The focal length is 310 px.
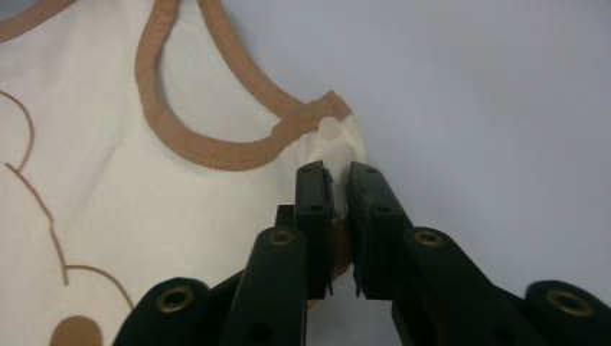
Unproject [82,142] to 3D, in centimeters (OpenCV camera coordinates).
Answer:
(-10.7, -1.5, 15.0)

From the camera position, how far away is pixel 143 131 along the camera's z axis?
0.509 ft

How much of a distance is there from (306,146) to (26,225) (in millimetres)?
116

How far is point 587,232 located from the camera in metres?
0.150

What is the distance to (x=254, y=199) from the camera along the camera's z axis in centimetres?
12.9

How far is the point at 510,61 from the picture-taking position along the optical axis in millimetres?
195

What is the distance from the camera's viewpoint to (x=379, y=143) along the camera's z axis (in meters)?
0.164

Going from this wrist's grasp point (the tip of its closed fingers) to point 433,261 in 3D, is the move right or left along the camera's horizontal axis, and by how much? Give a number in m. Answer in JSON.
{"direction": "right", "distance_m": 0.017}

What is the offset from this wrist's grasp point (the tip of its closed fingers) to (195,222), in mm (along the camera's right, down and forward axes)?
(-53, 14, 14)

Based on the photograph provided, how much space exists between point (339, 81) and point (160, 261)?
5.09 inches

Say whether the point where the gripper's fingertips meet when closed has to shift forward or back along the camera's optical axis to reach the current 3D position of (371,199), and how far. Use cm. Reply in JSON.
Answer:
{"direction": "back", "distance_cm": 3.1}

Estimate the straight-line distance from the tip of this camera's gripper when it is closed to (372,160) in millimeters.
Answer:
55

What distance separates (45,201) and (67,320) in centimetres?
5.5

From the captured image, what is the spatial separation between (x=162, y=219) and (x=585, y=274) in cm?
18.9

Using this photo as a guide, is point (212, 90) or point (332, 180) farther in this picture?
point (212, 90)

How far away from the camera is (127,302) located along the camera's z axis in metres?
0.108

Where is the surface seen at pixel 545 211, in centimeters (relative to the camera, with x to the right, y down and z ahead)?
(11.8, 1.9, 15.3)

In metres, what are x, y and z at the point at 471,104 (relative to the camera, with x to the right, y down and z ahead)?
(0.095, -0.039, 0.178)

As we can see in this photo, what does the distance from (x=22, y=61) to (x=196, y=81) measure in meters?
0.101

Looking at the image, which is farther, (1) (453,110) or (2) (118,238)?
(1) (453,110)

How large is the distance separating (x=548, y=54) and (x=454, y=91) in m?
0.078

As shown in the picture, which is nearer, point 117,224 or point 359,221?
point 359,221

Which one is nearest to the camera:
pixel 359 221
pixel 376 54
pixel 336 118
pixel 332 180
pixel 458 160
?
pixel 359 221

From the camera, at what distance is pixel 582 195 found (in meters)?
0.159

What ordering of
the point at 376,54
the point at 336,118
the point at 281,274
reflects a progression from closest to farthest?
1. the point at 281,274
2. the point at 336,118
3. the point at 376,54

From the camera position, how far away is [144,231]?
12.4cm

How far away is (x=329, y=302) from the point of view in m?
0.130
